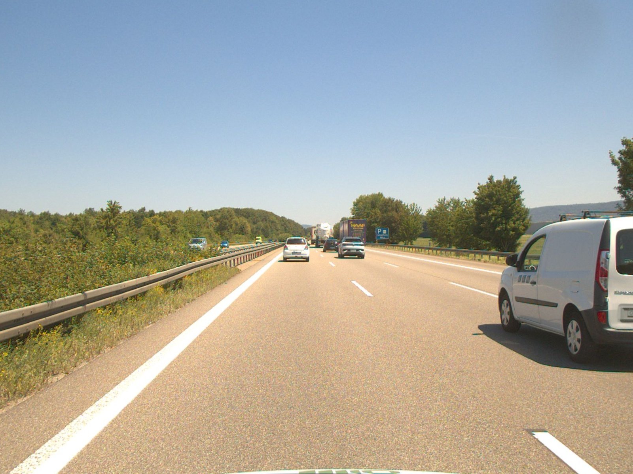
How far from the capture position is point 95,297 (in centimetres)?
959

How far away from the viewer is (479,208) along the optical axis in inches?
2435

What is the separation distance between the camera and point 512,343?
947cm

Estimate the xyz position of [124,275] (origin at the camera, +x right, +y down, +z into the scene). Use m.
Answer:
(-3.88, 0.75, 12.92)

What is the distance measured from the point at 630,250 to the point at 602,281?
1.77ft

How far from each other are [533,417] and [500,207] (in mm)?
55861

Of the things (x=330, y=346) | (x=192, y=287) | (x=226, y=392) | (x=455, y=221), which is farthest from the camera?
(x=455, y=221)

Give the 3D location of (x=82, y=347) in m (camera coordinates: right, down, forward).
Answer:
(-3.04, 1.37, 8.33)

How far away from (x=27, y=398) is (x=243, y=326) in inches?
212

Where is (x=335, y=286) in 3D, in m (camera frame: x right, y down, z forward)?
(0.59, 1.49, 20.30)

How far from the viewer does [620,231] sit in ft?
24.4

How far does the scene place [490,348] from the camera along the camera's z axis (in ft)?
29.9

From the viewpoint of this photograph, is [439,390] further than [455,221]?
No

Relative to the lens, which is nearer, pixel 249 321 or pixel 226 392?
pixel 226 392

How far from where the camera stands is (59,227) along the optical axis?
70126 mm

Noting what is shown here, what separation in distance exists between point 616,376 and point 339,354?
3323mm

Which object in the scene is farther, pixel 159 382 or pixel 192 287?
pixel 192 287

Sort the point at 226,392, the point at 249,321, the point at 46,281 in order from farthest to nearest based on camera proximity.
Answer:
the point at 249,321
the point at 46,281
the point at 226,392

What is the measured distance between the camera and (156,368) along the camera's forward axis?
25.3 ft

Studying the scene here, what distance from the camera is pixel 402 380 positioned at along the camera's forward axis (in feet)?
22.5

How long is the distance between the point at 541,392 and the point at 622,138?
31916 millimetres

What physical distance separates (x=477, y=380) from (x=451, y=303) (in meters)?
8.52

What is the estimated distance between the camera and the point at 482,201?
198 ft
